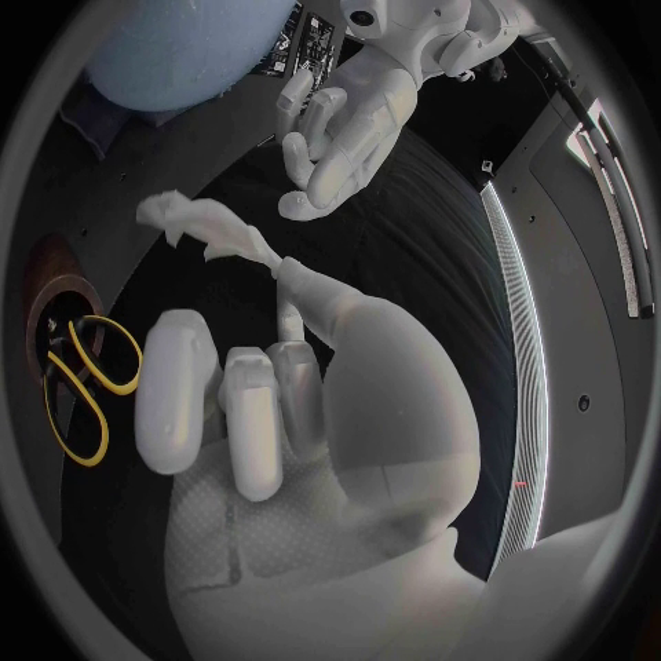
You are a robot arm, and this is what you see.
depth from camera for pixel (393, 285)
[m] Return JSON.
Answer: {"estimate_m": 0.714}
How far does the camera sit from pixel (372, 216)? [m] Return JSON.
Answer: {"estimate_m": 0.793}
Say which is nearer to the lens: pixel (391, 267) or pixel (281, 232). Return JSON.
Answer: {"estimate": "pixel (281, 232)"}
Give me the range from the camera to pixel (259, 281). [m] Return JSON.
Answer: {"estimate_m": 0.527}
